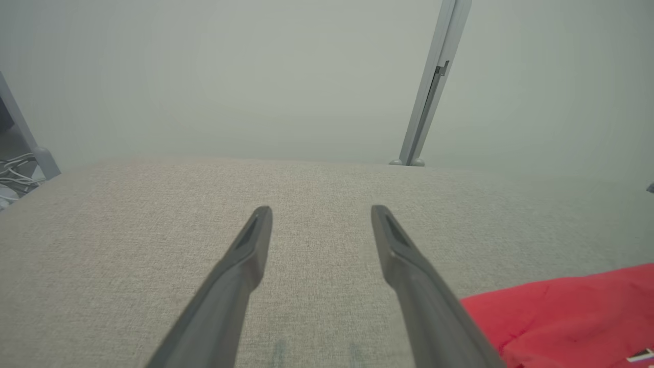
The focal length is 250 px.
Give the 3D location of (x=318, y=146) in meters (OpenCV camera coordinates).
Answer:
(-0.025, -0.134, 0.683)

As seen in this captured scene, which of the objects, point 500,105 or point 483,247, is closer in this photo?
point 483,247

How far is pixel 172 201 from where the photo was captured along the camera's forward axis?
0.898ft

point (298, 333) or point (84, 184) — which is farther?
point (84, 184)

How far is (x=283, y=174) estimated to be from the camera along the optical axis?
350 millimetres

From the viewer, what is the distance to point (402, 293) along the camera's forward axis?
0.08 meters

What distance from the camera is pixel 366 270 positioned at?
21.3cm

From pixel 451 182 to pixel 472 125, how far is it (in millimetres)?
435

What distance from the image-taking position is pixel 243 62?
55.2 cm

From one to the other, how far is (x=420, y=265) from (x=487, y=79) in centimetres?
74.2

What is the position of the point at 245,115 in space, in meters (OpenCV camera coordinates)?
(-0.204, -0.198, 0.616)

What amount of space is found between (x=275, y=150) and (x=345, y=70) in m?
0.27

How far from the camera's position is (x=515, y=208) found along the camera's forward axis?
0.32 m

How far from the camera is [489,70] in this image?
2.015 ft

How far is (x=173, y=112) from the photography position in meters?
0.59

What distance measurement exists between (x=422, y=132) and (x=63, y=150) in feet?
3.18

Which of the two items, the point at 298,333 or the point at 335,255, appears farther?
the point at 335,255

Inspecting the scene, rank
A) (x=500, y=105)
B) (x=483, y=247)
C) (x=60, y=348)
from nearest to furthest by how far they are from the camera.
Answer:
(x=60, y=348) < (x=483, y=247) < (x=500, y=105)

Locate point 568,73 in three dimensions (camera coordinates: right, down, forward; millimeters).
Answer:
(634, -320, 622)

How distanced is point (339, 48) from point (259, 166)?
0.37 metres

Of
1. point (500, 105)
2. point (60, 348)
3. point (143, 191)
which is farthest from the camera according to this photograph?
point (500, 105)

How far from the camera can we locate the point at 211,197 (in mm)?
285

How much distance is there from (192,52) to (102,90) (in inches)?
9.29
